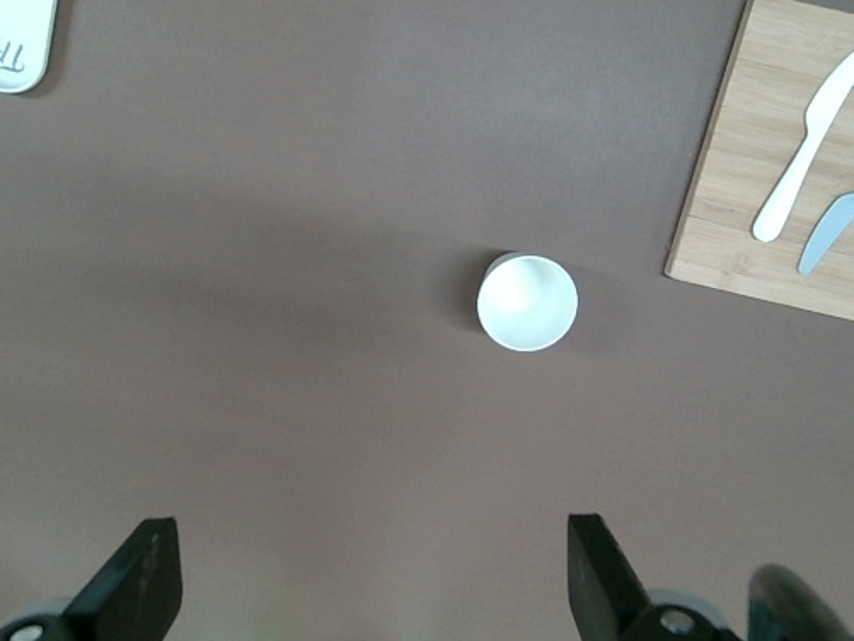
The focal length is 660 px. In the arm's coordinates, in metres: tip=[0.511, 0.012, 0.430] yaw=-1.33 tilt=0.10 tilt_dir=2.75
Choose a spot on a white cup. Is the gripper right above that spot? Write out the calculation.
White cup: pixel (527, 300)
Where the gripper would land: (426, 258)
Gap right in the image ≈ 0.090 m
Gap up in the image ≈ -0.037 m
Image right, in the arm's axes = (cos(yaw), sin(yaw)) = (cos(-1.33), sin(-1.33)) = (0.238, -0.971)
Image up, in the arm's axes = (-sin(yaw), cos(yaw)) = (0.971, 0.238)
Move = gap right * image right + gap up * image up = 0.090 * (0.238, -0.971) + (-0.037) * (0.971, 0.238) = (-0.015, -0.096) m
New position = tip + move = (0.511, 0.012) + (-0.015, -0.096) = (0.496, -0.084) m
Length of the move = sqrt((-0.015)^2 + (-0.096)^2) = 0.097 m
Lined up (within 0.02 m)? 0.097 >= 0.02, so no
